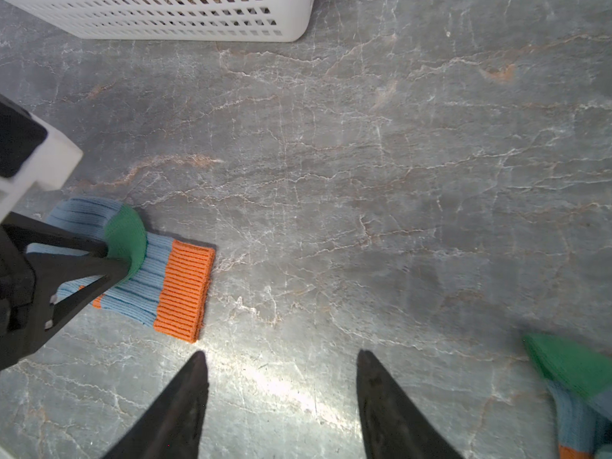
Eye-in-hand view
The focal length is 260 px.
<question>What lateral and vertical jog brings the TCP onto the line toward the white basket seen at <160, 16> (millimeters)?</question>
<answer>left by 103 mm and up by 132 mm</answer>
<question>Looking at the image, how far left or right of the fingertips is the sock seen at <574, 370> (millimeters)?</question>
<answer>right by 152 mm</answer>
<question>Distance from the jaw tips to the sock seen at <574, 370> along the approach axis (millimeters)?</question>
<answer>about 27 mm</answer>
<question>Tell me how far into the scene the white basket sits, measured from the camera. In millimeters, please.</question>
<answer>about 219 mm</answer>
